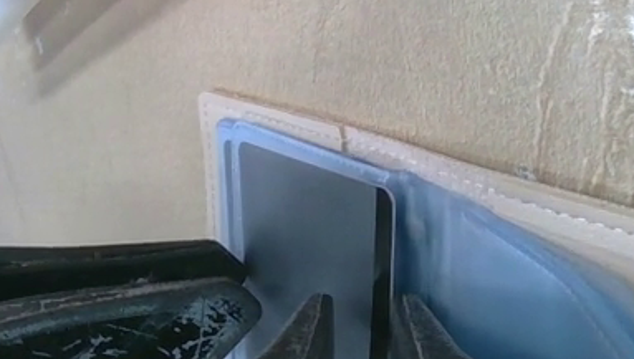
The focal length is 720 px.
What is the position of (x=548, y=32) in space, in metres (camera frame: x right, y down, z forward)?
(0.036, -0.023, 0.110)

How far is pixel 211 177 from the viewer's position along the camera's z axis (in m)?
0.20

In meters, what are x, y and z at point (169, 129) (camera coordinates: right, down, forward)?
(-0.043, -0.014, 0.219)

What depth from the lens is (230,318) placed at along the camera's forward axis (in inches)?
6.44

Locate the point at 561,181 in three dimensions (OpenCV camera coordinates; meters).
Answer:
(0.040, 0.000, 0.115)

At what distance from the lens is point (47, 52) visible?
0.28 metres

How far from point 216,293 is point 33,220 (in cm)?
22.8

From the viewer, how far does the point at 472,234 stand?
5.06 inches

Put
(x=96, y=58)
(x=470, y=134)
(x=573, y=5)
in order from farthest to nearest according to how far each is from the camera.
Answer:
(x=96, y=58), (x=470, y=134), (x=573, y=5)

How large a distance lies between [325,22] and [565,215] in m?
0.07

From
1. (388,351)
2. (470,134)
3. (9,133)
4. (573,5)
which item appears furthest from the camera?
(9,133)

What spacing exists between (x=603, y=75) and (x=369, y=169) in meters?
0.05

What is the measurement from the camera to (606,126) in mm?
106

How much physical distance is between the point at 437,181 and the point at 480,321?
0.03 metres

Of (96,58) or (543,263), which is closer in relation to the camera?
(543,263)

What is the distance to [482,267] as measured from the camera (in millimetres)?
128

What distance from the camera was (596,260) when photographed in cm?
11.2

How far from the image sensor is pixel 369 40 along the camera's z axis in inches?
5.59

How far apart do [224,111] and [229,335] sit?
0.194 ft

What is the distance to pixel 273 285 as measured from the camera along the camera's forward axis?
179mm

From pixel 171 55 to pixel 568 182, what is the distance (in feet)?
0.42

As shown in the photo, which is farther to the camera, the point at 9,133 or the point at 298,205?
the point at 9,133

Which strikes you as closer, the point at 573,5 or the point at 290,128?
the point at 573,5
